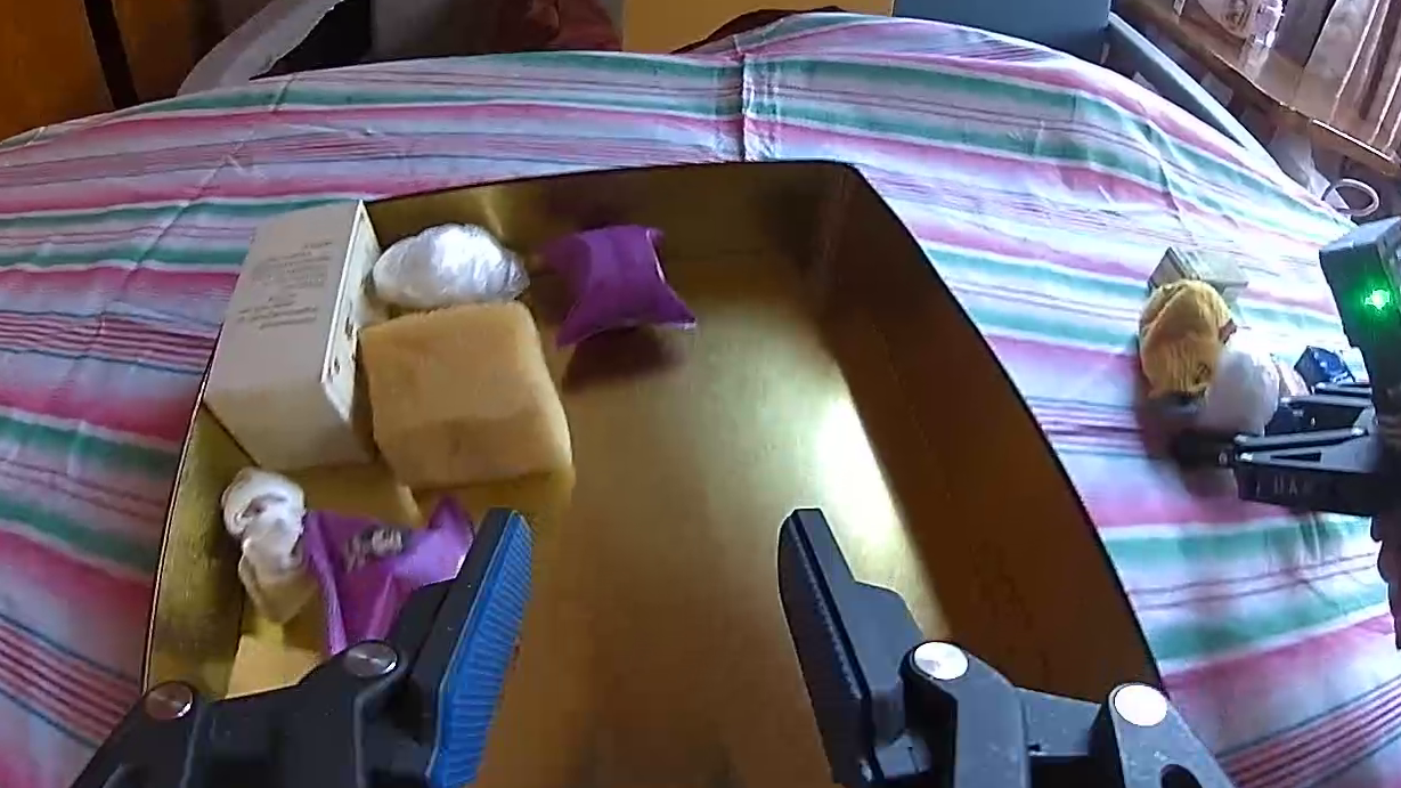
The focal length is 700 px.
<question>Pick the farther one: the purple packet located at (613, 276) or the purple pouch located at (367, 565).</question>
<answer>The purple packet.</answer>
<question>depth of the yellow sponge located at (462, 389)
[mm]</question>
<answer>About 226mm.</answer>
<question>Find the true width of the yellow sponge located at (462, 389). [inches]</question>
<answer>About 2.5in.</answer>
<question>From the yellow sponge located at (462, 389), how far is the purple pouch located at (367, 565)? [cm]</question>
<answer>About 6.8cm.</answer>
